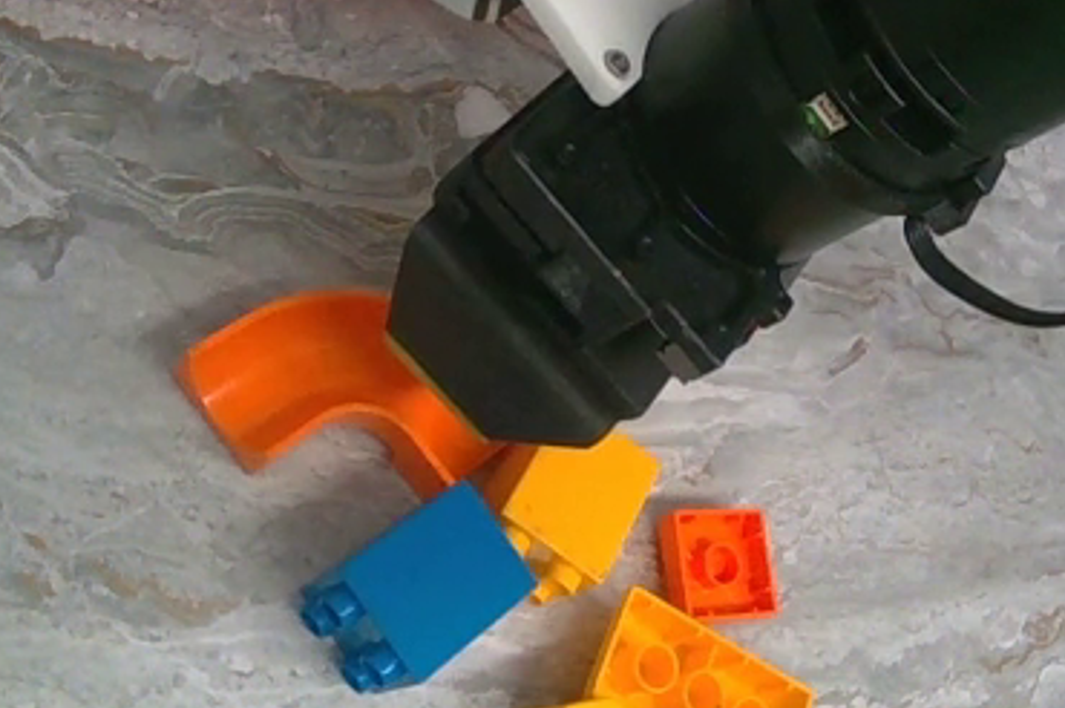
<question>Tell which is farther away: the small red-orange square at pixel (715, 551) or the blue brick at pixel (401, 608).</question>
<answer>Probably the small red-orange square.</answer>
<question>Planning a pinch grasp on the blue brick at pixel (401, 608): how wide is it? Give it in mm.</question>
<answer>Around 31 mm across.</answer>
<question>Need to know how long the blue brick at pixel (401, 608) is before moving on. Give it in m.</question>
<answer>I'd put the blue brick at pixel (401, 608) at 0.045 m.</answer>
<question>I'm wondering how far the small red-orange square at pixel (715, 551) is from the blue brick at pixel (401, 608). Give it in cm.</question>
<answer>It comes to 10.6 cm.</answer>
